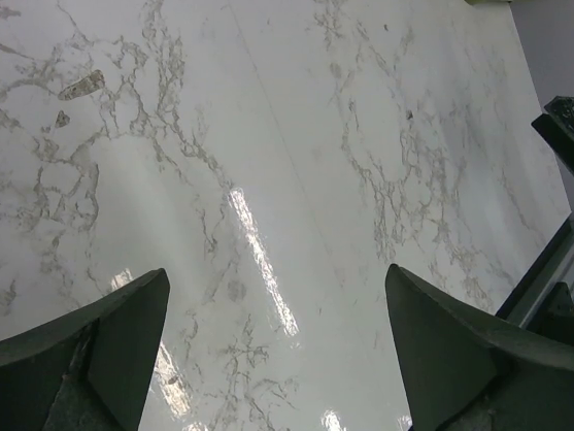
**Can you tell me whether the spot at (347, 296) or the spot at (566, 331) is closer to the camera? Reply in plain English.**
Looking at the spot at (347, 296) and the spot at (566, 331), what sits nearer the lens is the spot at (347, 296).

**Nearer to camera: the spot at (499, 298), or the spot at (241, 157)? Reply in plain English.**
Weighing the spot at (499, 298) against the spot at (241, 157) for camera distance, the nearer is the spot at (241, 157).

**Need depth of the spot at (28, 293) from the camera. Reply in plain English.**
As far as I can tell, the spot at (28, 293) is 0.170 m from the camera.

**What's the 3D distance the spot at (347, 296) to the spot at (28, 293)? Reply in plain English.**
The spot at (347, 296) and the spot at (28, 293) are 0.199 m apart.

